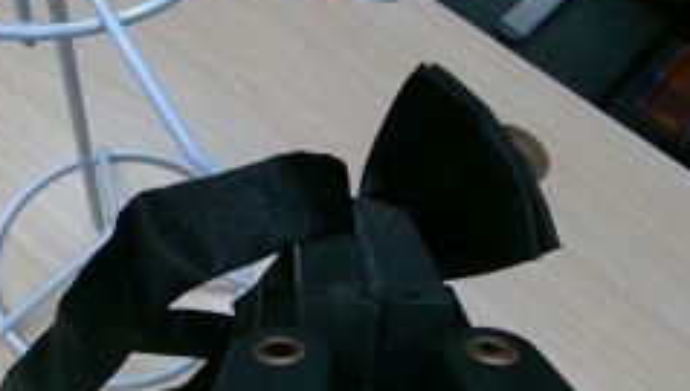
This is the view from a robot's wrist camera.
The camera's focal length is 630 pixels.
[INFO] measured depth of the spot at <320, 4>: 18.3 in
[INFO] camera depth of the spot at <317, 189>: 3.9 in
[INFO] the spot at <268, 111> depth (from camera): 15.8 in
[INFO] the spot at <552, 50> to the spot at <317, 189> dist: 57.2 in
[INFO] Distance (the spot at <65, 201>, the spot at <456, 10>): 50.2 in
